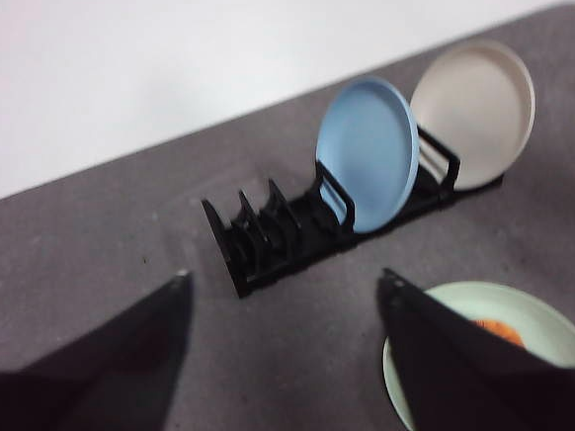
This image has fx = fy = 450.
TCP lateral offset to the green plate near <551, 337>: right 0.274 meters
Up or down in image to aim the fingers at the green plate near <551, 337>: down
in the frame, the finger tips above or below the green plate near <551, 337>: above
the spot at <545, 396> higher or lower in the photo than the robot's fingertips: lower
